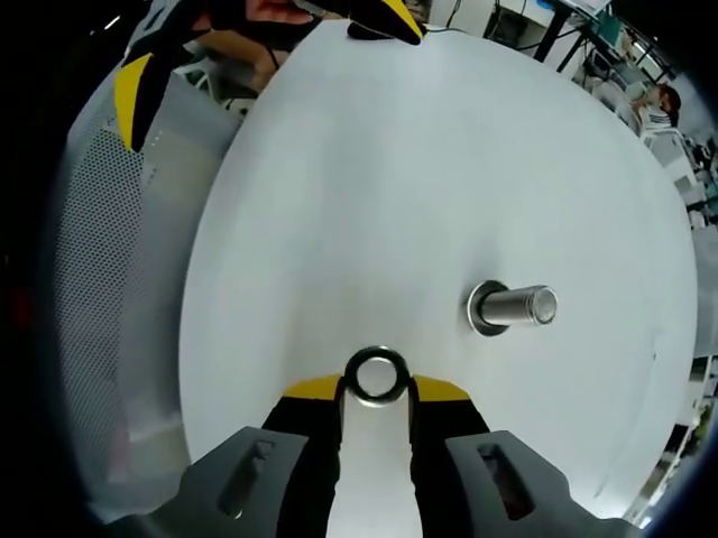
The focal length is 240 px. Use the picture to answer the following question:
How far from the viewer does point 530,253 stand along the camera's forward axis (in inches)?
6.05

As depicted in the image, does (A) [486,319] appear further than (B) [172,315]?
No

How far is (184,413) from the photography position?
14.0 cm

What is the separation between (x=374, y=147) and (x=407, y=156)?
0.027 m

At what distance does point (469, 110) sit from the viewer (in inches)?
6.92

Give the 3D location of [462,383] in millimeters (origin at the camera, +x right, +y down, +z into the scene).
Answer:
(65, 75, 141)

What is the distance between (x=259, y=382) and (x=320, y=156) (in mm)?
176

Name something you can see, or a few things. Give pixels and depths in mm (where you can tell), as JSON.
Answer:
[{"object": "bolt", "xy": [512, 307], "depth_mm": 101}, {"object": "mesh chair", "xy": [136, 281]}, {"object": "washer", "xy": [376, 372], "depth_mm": 144}]

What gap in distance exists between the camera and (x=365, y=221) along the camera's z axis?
0.523 feet

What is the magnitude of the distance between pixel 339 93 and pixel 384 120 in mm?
61

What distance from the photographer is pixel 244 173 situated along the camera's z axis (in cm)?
17.0

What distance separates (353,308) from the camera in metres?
0.151

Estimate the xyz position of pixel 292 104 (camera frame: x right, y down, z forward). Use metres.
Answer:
(-0.074, -0.166, 0.181)

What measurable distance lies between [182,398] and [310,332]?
0.483 ft

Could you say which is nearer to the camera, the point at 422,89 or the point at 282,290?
the point at 282,290

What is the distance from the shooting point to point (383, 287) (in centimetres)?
15.2

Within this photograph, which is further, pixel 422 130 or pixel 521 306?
pixel 422 130

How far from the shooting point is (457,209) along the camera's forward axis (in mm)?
160
